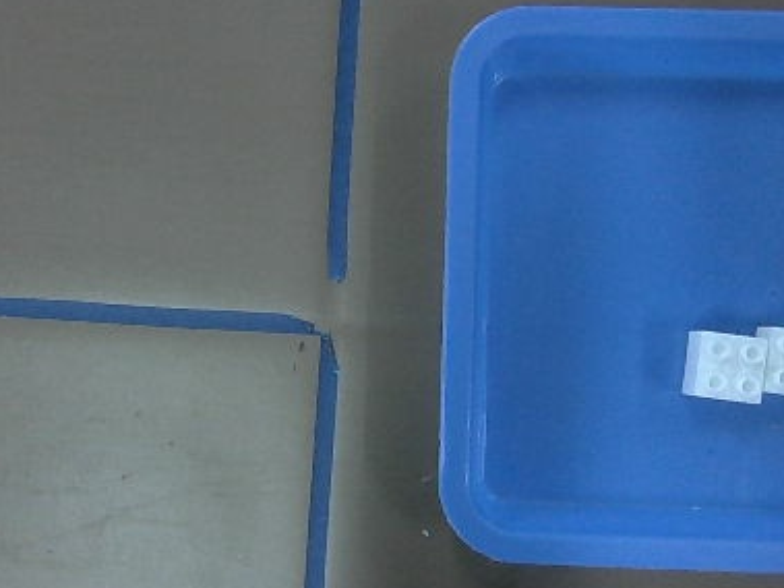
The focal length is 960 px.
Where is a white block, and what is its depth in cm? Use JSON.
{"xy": [722, 365], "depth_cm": 46.6}
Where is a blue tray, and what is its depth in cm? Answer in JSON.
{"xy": [667, 174], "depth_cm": 48.6}
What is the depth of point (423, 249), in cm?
49.2
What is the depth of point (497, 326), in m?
0.489
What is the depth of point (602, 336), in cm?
48.7
